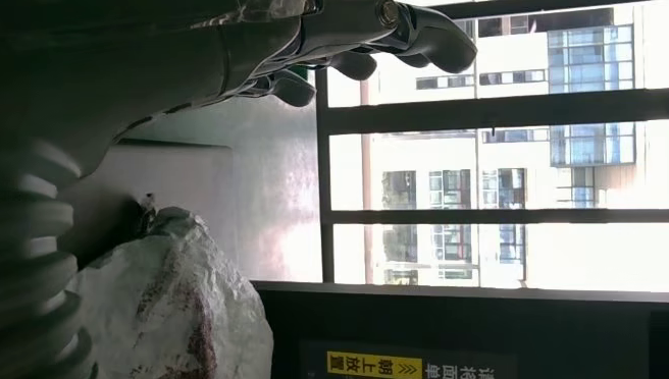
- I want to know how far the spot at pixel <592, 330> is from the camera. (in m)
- 0.345 metres.
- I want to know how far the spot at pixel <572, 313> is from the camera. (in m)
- 0.350 metres.
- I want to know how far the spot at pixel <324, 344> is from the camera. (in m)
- 0.412 metres.
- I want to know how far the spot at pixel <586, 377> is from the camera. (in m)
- 0.348 metres.
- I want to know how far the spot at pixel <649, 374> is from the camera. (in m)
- 0.334 metres.
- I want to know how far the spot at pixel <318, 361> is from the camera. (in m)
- 0.415 metres.
